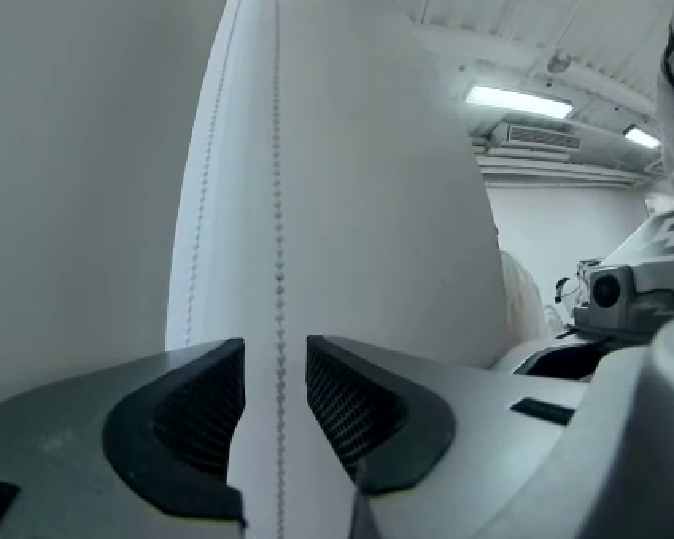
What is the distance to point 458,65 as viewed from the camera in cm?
138.3

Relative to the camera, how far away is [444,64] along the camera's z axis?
53.92 inches

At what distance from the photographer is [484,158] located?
2265mm

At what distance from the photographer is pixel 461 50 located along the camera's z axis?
3.838ft
